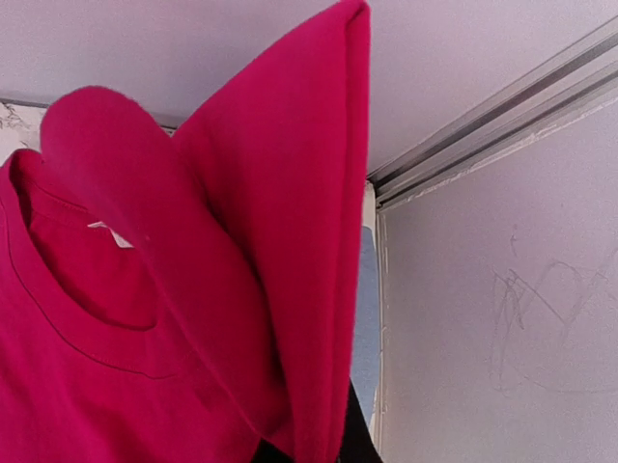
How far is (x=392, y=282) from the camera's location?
33.2 cm

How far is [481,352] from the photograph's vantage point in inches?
8.90

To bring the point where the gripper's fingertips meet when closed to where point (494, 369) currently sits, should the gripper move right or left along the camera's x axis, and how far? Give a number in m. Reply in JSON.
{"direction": "right", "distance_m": 0.147}

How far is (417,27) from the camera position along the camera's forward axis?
0.545 ft

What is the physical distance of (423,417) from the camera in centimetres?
25.6

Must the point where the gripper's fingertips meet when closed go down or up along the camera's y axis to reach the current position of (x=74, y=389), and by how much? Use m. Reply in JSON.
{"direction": "down", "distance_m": 0.032}

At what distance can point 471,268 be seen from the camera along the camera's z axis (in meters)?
0.253

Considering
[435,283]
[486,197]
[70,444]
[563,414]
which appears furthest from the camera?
[435,283]

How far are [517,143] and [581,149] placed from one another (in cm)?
5.7

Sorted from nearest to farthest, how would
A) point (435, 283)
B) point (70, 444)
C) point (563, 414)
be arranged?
point (70, 444)
point (563, 414)
point (435, 283)

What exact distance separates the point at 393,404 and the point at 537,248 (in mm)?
196

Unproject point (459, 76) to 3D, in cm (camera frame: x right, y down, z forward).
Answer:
(11.2, -10.8, 20.1)

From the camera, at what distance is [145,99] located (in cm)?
22.4

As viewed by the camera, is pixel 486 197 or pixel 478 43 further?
pixel 486 197

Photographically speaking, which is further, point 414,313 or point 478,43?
point 414,313

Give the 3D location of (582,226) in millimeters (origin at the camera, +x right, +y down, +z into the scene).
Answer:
(190, -2, 169)

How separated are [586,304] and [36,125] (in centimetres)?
41.8

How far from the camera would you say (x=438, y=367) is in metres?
0.259

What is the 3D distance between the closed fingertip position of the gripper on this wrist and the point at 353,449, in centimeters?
3.6

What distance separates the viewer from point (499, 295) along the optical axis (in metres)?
0.223

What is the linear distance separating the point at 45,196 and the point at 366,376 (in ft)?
0.820

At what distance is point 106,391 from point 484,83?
1.024 feet

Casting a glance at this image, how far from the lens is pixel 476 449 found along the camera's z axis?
199 mm

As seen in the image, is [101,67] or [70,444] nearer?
[70,444]

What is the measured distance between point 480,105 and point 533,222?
9.9 centimetres

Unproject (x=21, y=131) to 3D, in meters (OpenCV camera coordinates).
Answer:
(-0.220, -0.077, 0.190)

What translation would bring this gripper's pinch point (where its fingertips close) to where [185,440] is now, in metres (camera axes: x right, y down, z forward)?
(-0.062, 0.059, 0.050)
